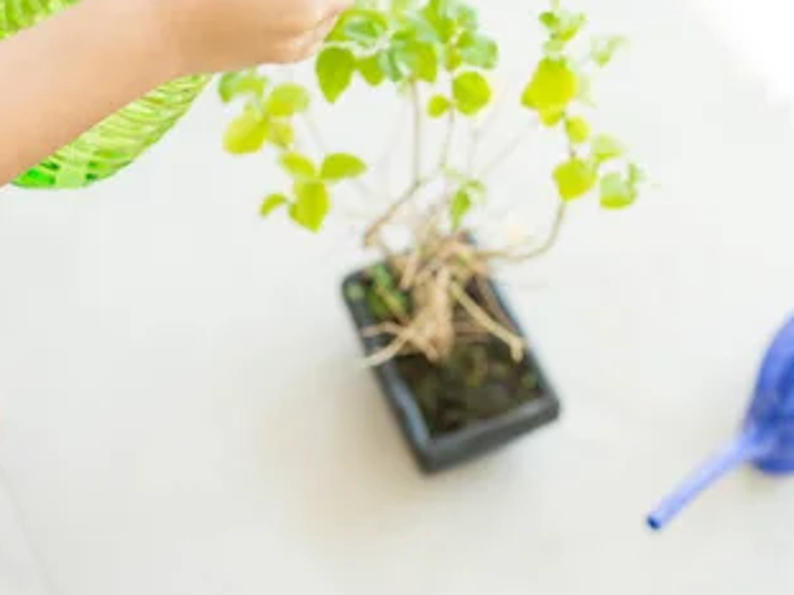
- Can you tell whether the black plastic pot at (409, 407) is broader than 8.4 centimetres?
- yes
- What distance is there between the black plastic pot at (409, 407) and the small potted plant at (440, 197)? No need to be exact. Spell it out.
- fifteen centimetres
